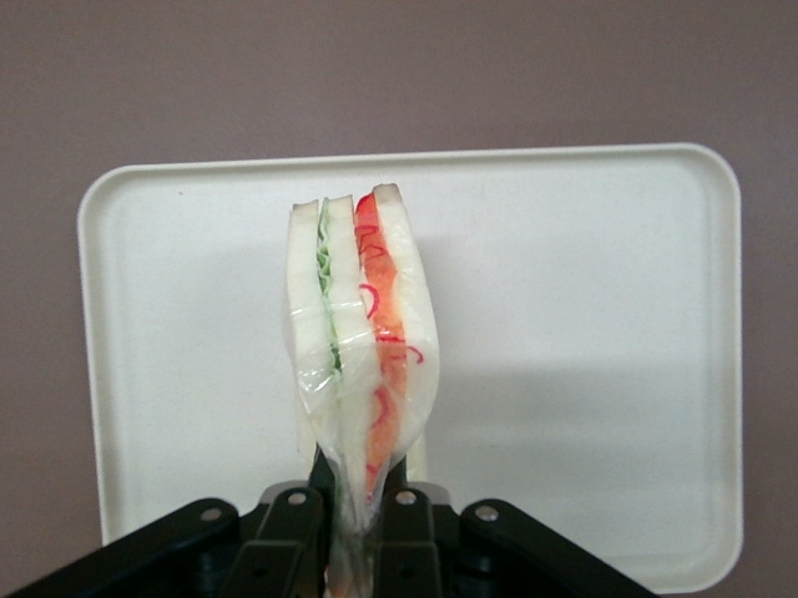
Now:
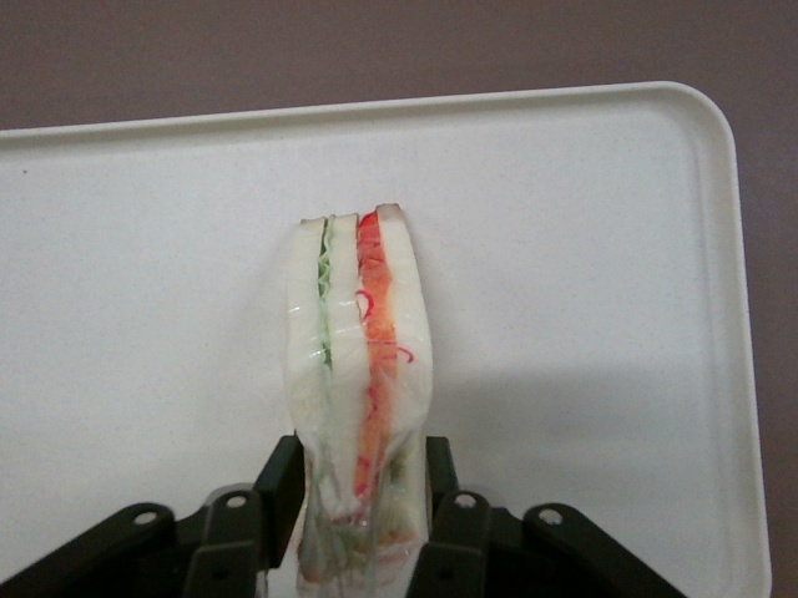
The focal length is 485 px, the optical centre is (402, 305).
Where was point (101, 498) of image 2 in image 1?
[232, 444]
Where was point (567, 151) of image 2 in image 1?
[604, 195]
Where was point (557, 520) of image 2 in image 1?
on the gripper
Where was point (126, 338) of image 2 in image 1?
[256, 325]
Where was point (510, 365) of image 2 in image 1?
[548, 361]
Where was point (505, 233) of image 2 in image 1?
[550, 258]
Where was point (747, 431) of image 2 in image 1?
[733, 424]
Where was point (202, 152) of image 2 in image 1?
[319, 185]
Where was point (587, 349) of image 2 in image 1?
[610, 352]
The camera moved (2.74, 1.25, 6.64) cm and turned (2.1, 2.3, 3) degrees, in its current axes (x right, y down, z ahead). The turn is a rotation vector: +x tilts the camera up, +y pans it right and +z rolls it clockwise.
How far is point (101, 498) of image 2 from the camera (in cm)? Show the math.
Same point in image 1: (232, 444)
Lens distortion: small
Corrected for the turn = (232, 444) rotated by (-2.1, -2.3, -3) degrees = (216, 475)
Shift in x = 216 − 101 = 115 px
Pixels from centre = 216 − 402 = -186 px
Depth = (focal length × move right − pixels from centre × move ahead) / shift = (485 × 2.74 − (-186) × 6.64) / 115 = (1328.9 − (-1235.04)) / 115 = 2563.94 / 115 = 22.3 cm
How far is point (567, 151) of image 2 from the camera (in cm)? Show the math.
Same point in image 1: (604, 195)
Lens distortion: small
Corrected for the turn = (604, 195) rotated by (-2.1, -2.3, -3) degrees = (575, 205)
Shift in y = 205 − 151 = 54 px
Pixels from centre = 205 − 305 = -100 px
Depth = (focal length × move down − pixels from centre × move ahead) / shift = (485 × 1.25 − (-100) × 6.64) / 54 = (606.25 − (-664)) / 54 = 1270.25 / 54 = 23.5 cm
